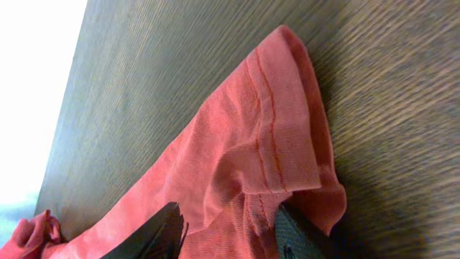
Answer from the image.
Does the robot need to move its hand up or down, as its camera sees things, to point at the fabric seen at (246, 160)? Shift up, then it points at the fabric seen at (246, 160).
What's the along-axis gap between the gripper tips and the fabric seen at (246, 160)? No need to be exact. Around 7 mm forward.
Sideways distance, fingertips to the fabric seen at (246, 160)? No need to be exact. Best guess: 8 mm right.
